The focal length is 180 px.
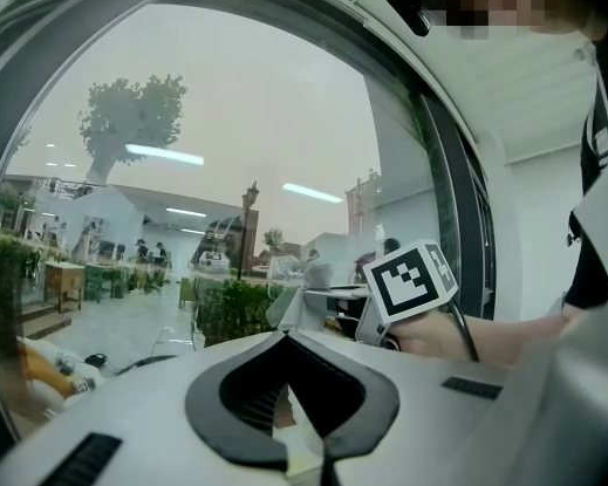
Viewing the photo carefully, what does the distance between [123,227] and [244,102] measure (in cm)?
61.8

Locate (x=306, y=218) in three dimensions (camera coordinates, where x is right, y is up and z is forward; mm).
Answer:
(10, 100, 716)

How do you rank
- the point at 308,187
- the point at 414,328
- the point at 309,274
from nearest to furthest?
the point at 414,328
the point at 309,274
the point at 308,187

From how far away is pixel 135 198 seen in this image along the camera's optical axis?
0.375 meters

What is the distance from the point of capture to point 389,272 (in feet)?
0.581

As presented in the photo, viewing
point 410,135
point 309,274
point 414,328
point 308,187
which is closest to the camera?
point 414,328

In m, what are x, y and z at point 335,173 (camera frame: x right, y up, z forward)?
(0.148, 0.314, 0.780)

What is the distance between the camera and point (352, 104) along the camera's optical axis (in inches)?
32.66

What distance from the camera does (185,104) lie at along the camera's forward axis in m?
0.448

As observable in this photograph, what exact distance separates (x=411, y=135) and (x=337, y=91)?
0.585 m

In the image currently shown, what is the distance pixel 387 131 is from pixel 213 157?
98.0 centimetres

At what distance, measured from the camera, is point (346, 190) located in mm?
820

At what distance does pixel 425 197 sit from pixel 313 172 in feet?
2.492

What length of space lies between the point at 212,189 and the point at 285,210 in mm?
275

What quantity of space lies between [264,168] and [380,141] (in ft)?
2.373

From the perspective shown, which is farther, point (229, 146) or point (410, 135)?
point (410, 135)

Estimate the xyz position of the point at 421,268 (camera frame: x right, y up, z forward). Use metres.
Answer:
(0.117, -0.025, 0.162)

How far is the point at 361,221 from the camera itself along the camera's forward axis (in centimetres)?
87.3

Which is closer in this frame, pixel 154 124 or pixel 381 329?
pixel 381 329

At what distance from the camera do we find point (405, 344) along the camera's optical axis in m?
0.180

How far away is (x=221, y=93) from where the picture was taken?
1.686 feet

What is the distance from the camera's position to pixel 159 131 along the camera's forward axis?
40.8 cm

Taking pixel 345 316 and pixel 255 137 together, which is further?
pixel 255 137
